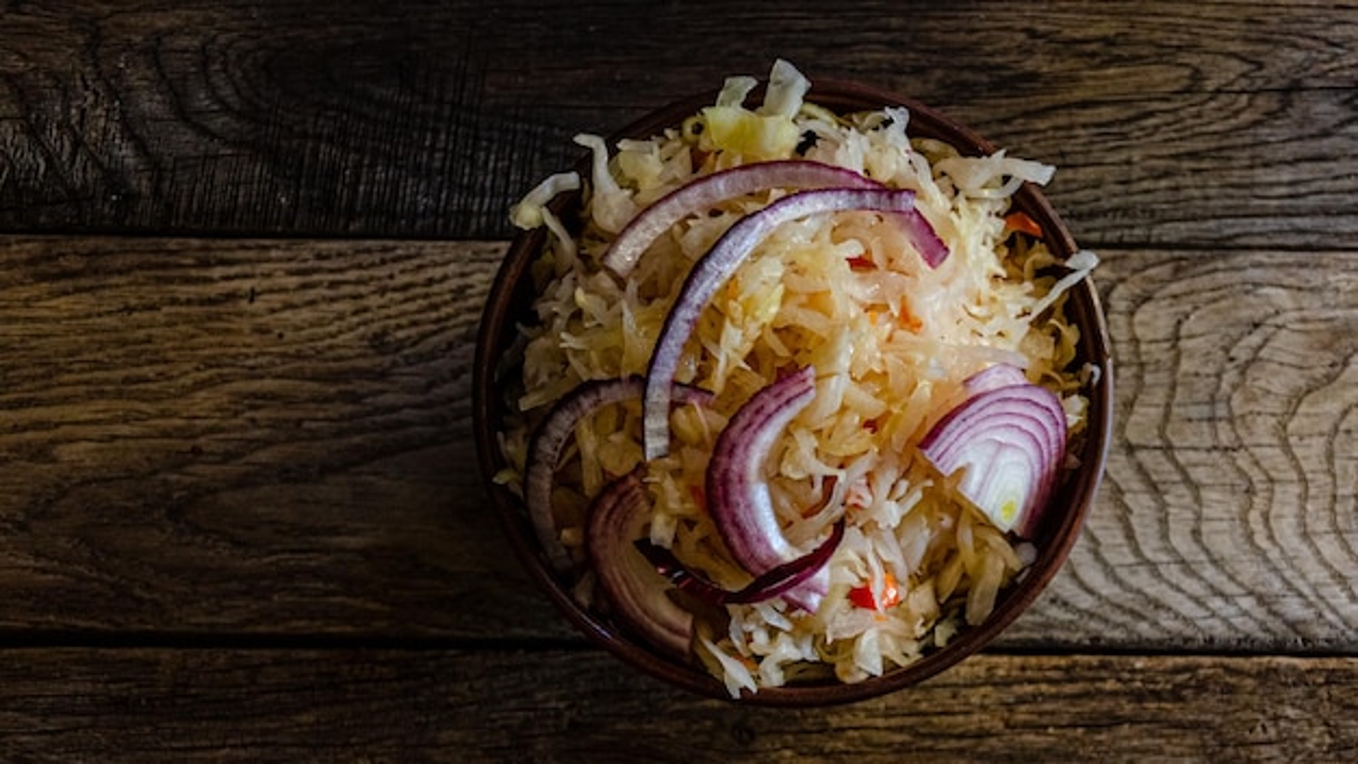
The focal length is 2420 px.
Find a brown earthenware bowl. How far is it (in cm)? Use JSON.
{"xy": [816, 693], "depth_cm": 61.5}
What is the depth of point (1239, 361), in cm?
70.0
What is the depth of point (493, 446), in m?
0.627
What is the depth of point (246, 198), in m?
0.717
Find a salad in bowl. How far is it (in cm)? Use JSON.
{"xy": [792, 391], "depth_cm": 58.3}
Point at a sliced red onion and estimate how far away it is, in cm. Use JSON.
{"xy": [719, 194], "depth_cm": 60.0}
